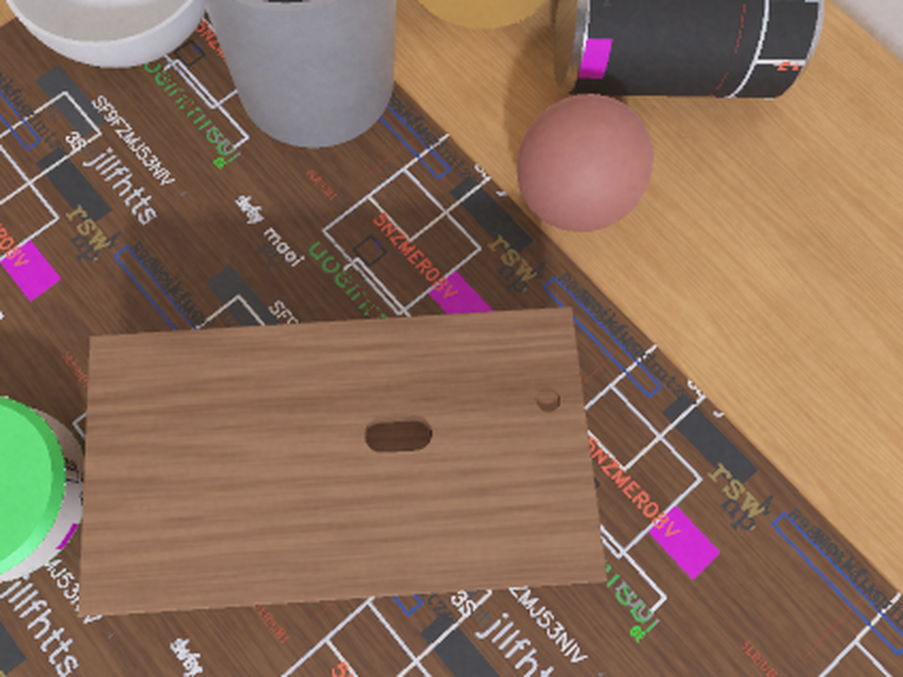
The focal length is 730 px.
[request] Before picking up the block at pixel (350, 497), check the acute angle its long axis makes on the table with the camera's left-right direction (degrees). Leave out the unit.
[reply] 5
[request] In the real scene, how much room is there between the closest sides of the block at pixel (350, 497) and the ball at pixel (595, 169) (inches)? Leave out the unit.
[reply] 2
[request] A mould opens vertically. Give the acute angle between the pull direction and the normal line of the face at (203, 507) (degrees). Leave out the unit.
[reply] 0
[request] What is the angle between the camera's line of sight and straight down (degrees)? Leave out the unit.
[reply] 18
